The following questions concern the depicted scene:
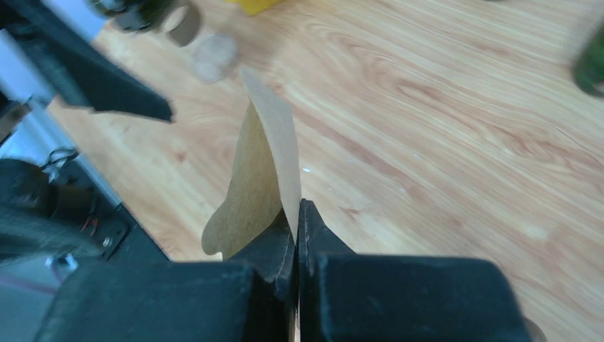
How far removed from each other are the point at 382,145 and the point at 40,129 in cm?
63.3

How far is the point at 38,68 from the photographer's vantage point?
17.2cm

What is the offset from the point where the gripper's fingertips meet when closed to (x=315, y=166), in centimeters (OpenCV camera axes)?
(2.7, -2.1, 22.7)

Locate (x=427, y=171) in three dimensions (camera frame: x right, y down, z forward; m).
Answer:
(0.140, 0.002, 0.332)

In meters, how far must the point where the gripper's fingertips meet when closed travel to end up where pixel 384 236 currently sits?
0.216

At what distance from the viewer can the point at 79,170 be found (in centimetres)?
51.0

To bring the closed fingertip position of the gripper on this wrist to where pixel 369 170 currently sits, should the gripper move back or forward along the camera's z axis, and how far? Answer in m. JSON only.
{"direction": "forward", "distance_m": 0.204}

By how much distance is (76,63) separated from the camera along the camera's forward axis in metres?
0.167

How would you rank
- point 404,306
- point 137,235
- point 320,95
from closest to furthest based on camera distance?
point 404,306, point 320,95, point 137,235

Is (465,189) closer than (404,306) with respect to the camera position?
No

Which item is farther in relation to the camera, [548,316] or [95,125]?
[95,125]

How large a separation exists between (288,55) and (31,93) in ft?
1.808

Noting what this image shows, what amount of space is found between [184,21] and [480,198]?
0.388 m

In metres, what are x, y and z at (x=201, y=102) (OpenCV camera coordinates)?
(-0.146, -0.100, 0.460)

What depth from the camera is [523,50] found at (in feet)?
1.059

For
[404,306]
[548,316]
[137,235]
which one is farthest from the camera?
[137,235]

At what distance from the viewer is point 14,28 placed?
0.510 feet

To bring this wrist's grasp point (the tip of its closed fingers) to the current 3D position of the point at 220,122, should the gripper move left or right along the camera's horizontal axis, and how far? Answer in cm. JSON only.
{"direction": "left", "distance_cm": 10.7}

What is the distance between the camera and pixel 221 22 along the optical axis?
481 mm

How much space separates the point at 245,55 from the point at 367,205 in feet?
0.922

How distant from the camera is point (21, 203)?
36.8cm

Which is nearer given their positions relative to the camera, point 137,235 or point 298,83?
point 298,83

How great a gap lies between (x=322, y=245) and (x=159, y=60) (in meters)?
0.528

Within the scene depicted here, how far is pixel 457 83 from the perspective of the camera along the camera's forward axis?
0.340 m

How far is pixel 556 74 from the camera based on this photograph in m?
0.308

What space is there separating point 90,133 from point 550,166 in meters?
0.659

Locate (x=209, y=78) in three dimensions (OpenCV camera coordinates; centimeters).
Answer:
(-13.7, -13.8, 46.4)
